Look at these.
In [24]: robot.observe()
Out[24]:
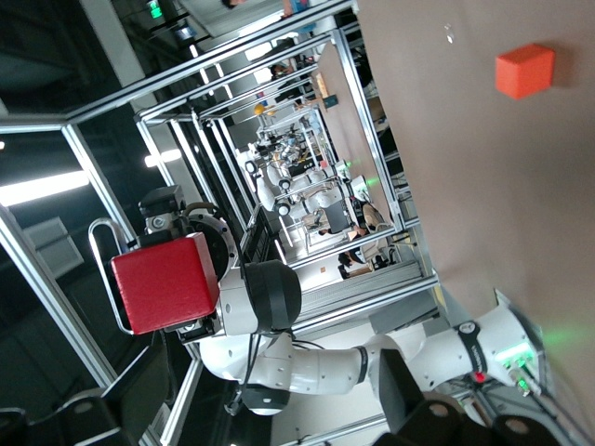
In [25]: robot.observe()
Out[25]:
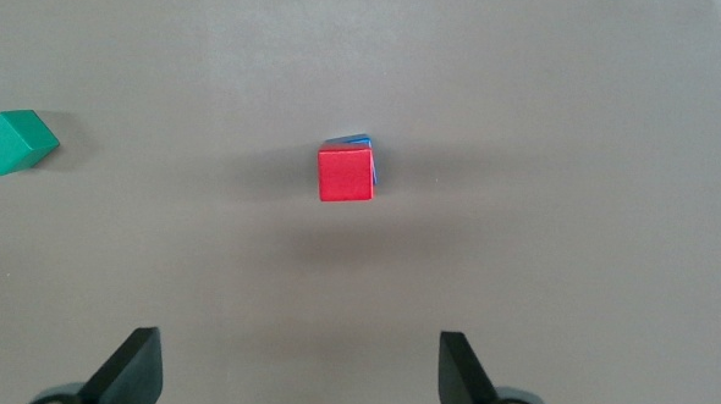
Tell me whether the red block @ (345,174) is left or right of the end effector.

Going by the photo, right.

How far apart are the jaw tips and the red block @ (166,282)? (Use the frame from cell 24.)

roughly 15.1 centimeters

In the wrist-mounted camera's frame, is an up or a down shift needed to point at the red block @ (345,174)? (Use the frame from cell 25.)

Up, as the camera sees it.

